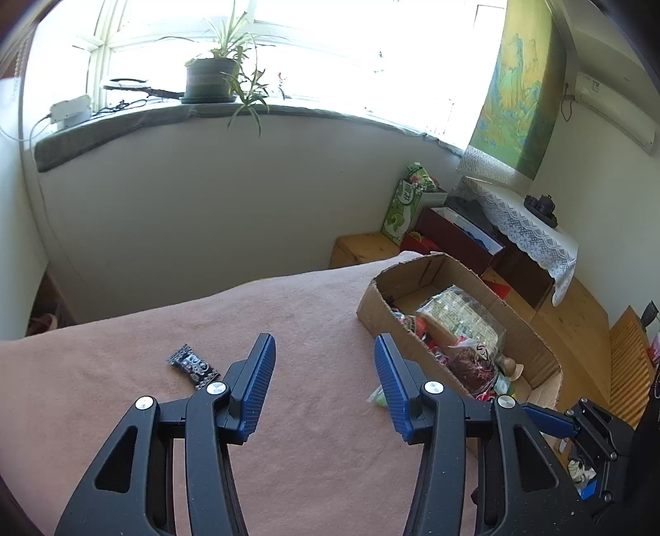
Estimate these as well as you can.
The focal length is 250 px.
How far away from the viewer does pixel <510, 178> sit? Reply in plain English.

Roughly 50.1 inches.

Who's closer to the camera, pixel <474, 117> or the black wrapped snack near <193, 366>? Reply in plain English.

It looks like the black wrapped snack near <193, 366> is nearer.

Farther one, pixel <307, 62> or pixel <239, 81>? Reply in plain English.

Pixel <307, 62>, by depth.

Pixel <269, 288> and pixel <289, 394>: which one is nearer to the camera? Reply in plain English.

Pixel <289, 394> is nearer.

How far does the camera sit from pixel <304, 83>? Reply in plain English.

The depth is 42.8 inches.

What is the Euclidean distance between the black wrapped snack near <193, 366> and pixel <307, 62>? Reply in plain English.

Around 57.4 inches, point to point.

